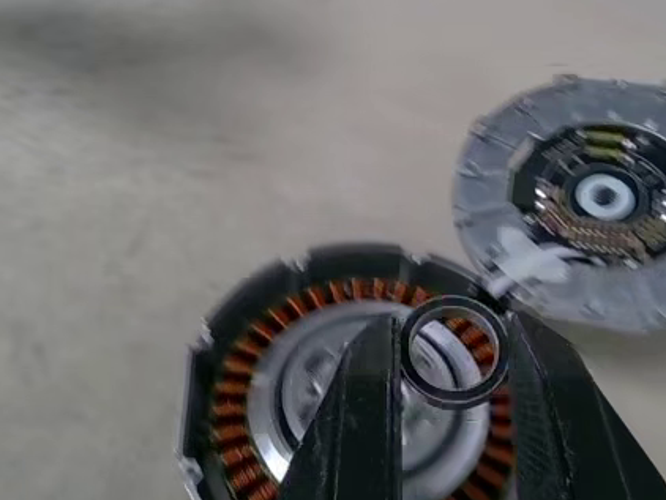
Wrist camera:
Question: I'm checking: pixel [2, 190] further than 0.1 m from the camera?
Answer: Yep.

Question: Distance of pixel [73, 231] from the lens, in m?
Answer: 0.210 m.

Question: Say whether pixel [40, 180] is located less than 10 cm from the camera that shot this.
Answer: Nope.

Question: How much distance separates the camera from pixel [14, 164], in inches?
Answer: 9.1 in.

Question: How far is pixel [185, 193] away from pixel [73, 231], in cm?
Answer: 3.8 cm.

